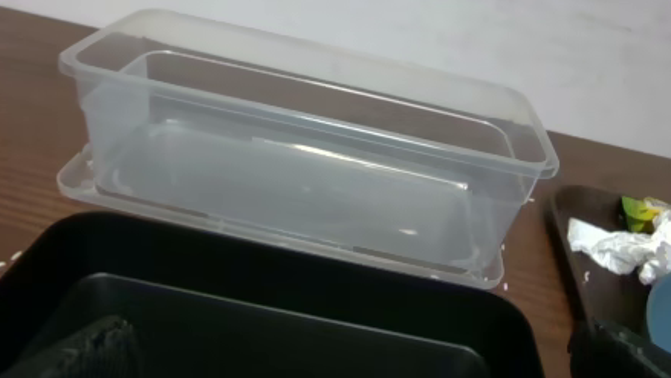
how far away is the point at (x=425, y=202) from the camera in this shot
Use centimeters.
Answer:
33.9 centimeters.
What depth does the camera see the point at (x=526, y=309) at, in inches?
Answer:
13.6 inches.
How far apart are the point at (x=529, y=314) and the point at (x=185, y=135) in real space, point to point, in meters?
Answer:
0.263 meters.
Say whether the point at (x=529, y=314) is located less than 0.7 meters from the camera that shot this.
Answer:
Yes.
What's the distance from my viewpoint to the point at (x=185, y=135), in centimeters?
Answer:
33.0 centimeters.
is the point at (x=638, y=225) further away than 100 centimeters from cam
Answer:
No.
